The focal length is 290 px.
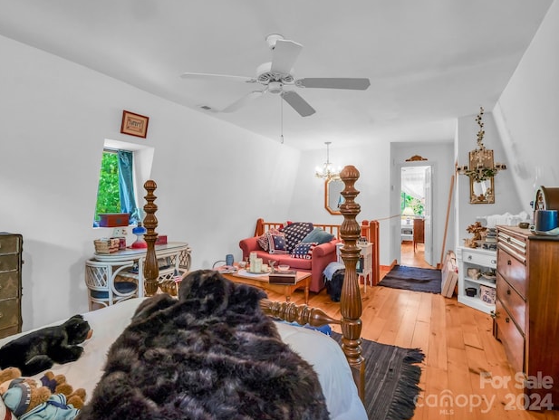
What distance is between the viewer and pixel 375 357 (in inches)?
96.7

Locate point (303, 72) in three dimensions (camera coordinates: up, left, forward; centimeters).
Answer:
(123, -22, 262)

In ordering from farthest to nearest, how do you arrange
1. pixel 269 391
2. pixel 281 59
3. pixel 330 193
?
pixel 330 193, pixel 281 59, pixel 269 391

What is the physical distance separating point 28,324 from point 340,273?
3208 mm

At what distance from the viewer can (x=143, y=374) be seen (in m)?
0.80

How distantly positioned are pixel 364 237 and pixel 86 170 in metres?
3.64

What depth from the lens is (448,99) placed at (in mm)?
3275

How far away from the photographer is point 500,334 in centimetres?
257

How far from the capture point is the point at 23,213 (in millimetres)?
2403

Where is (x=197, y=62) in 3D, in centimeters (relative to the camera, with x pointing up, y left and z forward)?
(123, 68, 243)

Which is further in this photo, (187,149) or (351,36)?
(187,149)

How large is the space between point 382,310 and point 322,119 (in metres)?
2.62

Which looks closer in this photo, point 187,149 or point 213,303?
point 213,303

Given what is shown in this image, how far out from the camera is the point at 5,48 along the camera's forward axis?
2.16 metres

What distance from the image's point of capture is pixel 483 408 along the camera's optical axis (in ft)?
6.05

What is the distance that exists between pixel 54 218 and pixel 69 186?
0.31m

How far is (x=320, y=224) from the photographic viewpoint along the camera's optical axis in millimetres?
5777

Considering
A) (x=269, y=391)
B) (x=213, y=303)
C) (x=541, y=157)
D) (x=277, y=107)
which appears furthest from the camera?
(x=277, y=107)

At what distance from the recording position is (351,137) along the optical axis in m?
5.14

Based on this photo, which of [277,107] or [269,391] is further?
[277,107]

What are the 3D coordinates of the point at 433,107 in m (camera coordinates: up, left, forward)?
(1.26, -1.89, 3.55)

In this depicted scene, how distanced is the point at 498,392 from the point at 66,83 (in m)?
4.07

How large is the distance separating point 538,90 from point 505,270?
4.69 feet
